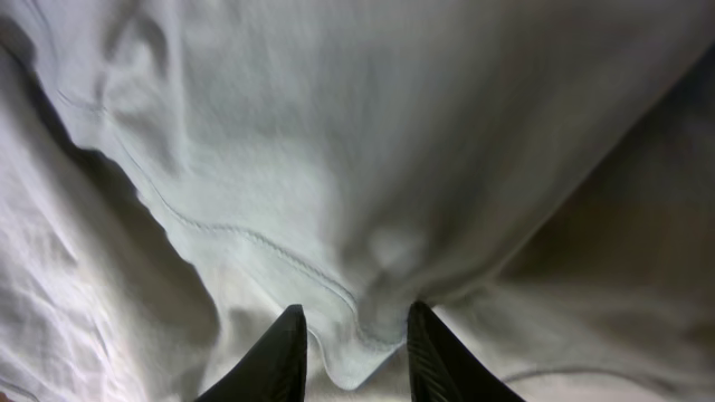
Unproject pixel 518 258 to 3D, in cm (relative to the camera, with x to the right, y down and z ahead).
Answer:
(4.2, 1.5, 9.1)

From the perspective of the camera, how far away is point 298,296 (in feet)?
0.387

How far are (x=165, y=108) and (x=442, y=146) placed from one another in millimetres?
84

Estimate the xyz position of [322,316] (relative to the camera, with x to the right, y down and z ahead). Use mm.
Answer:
(-10, 38, 118)

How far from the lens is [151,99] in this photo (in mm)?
113

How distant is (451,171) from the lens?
0.286 feet

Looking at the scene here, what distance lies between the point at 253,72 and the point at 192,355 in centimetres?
11.7

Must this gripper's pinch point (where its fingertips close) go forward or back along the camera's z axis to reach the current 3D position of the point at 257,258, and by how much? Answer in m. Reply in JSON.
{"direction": "forward", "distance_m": 0.023}

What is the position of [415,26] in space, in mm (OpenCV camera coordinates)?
(13, -38, 80)

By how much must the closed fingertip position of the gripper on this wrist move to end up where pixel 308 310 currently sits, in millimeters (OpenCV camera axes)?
(-15, 2, 25)

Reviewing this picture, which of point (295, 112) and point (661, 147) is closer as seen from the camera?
point (661, 147)

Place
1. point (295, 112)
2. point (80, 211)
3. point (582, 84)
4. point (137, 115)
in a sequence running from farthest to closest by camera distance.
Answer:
point (80, 211) → point (137, 115) → point (295, 112) → point (582, 84)

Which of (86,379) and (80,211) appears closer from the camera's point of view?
(80,211)

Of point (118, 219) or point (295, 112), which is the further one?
point (118, 219)

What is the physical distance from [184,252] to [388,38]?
10.2cm

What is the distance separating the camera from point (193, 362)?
149 mm

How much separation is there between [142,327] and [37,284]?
101mm

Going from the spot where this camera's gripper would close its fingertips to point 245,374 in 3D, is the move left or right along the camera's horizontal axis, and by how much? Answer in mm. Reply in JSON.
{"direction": "left", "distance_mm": 18}

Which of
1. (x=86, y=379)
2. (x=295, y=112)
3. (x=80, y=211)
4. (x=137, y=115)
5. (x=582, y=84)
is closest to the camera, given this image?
(x=582, y=84)

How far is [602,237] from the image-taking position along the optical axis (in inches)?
3.24

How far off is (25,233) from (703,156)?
0.867 feet

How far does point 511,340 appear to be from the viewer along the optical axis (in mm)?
98

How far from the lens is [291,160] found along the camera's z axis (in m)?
0.097

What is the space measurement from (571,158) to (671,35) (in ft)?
0.088

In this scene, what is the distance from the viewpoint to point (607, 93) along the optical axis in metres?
0.071

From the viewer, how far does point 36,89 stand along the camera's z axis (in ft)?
0.457

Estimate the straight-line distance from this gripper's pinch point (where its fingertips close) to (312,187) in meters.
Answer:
0.040
